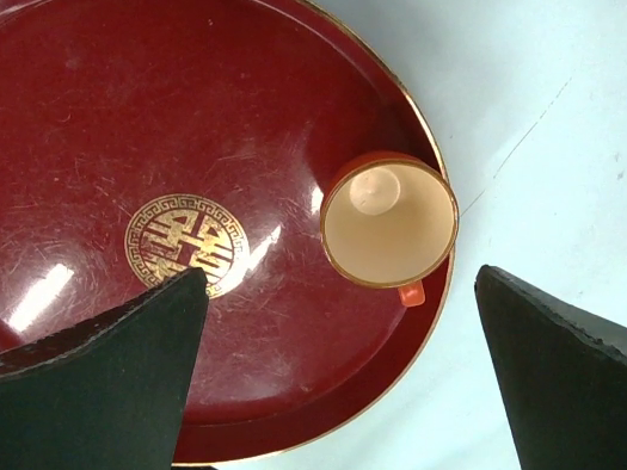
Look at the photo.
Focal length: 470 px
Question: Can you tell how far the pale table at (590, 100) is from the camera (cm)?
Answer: 24.5 cm

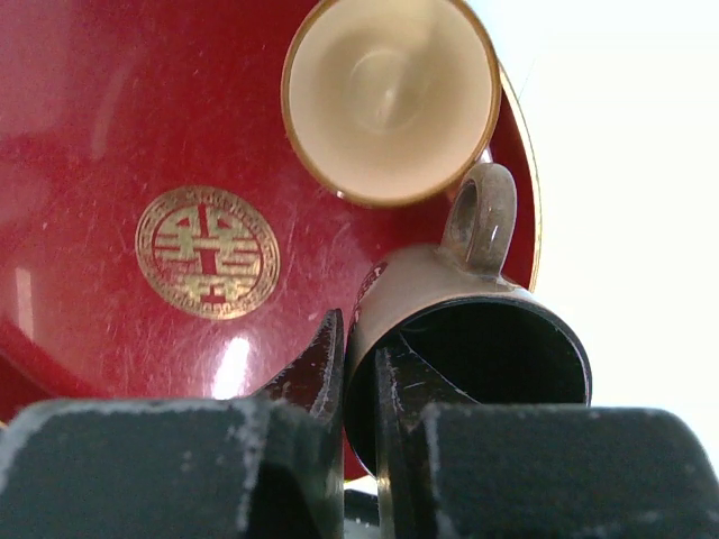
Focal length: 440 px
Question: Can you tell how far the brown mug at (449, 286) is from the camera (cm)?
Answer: 11.3 cm

